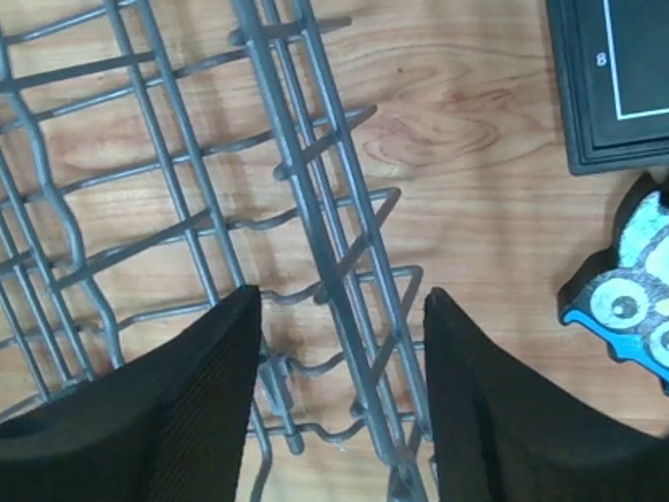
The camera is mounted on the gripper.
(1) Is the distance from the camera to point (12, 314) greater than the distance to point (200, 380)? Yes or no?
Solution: Yes
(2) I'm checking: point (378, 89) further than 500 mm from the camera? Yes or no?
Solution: No
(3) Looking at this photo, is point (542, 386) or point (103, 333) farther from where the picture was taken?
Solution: Point (103, 333)
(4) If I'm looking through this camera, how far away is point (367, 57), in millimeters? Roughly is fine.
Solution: Around 229 mm
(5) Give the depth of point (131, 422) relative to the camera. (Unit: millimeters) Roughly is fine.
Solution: Around 78 mm
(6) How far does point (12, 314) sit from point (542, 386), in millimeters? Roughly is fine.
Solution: Around 275 mm
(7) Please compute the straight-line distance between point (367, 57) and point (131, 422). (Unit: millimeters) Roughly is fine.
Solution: Around 176 mm
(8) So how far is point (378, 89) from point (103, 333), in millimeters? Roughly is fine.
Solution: Around 159 mm
